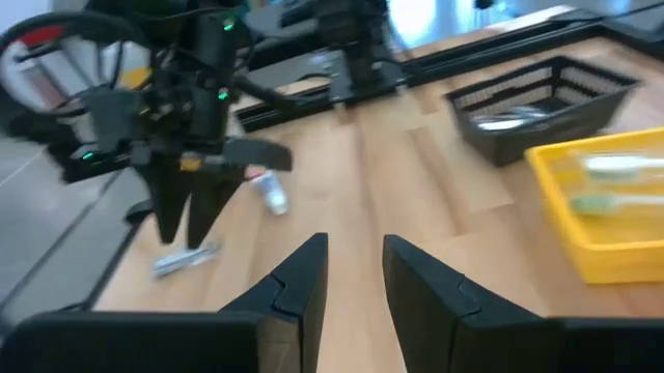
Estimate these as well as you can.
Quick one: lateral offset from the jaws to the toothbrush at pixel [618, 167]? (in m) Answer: Right 0.209m
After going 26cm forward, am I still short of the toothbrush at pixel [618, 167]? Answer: No
